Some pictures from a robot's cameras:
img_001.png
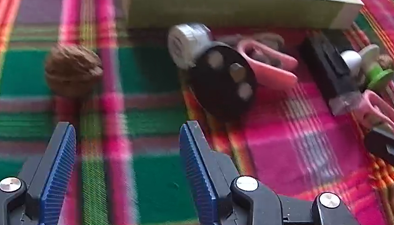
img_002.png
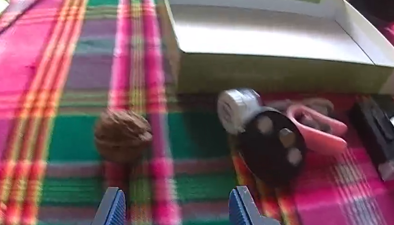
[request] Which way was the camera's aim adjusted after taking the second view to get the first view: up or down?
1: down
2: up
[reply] 1: down
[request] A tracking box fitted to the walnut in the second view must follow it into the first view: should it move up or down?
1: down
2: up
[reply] 2: up
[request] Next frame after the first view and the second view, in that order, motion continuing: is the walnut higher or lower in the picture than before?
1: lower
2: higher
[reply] 1: lower
